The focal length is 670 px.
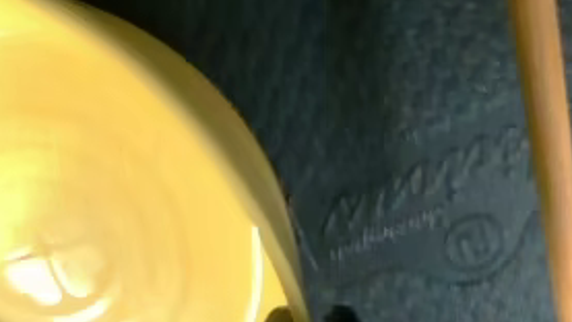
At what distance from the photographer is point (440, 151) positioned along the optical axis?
0.15m

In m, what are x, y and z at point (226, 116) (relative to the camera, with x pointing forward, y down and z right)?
(0.138, -0.009, -0.012)

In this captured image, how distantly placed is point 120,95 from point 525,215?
9.3cm

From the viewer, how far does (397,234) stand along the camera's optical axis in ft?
0.50

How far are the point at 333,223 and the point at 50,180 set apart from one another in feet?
0.20

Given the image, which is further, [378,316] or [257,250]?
[378,316]

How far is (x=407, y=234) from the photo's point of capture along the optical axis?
0.15 m

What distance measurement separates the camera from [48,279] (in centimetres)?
14.1

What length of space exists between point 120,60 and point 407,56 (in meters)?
0.06

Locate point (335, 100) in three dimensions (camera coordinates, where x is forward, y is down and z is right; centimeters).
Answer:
(14.1, -1.3, 1.1)

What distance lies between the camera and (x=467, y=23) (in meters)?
0.14

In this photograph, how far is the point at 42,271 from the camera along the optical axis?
0.14 m

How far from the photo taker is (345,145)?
145 millimetres

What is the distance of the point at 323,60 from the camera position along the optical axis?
5.44 inches

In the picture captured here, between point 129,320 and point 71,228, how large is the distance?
2.3 centimetres

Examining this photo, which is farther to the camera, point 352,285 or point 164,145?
point 352,285

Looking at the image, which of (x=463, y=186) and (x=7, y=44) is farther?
(x=463, y=186)

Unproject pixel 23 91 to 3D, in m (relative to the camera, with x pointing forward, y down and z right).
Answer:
(0.129, -0.013, -0.050)

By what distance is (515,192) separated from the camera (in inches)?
5.92

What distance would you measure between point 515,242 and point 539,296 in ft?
0.05
